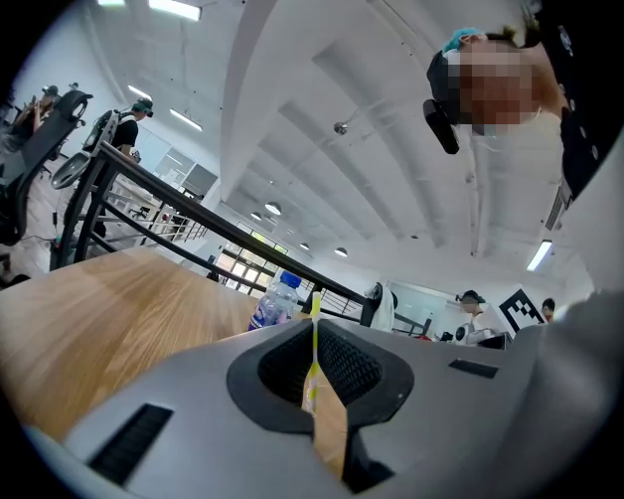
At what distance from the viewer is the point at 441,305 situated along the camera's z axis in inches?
168.49

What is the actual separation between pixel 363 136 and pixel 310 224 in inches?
202.48

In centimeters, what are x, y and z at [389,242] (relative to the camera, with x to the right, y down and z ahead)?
(326.3, -31.4, 594.0)

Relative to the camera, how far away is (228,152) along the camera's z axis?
226.3 cm

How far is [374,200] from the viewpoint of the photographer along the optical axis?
4.271m

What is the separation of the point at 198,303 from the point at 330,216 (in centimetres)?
610.7

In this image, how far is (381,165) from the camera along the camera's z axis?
10.068 feet

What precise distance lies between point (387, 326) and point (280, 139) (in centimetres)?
462.8

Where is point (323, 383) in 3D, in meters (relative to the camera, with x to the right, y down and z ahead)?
(0.028, 0.337, 0.304)

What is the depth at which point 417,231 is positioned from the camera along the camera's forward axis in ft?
14.569

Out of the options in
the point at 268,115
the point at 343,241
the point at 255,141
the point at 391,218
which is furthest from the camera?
the point at 343,241

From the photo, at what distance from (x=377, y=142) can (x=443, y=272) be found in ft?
14.875

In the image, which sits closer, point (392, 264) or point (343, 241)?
point (392, 264)

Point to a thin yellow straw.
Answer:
[315, 331]

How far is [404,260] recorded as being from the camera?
5.202 m

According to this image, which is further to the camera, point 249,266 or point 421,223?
point 249,266

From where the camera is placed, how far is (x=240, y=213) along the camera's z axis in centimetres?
703.8

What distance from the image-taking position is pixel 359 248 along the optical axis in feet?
22.680
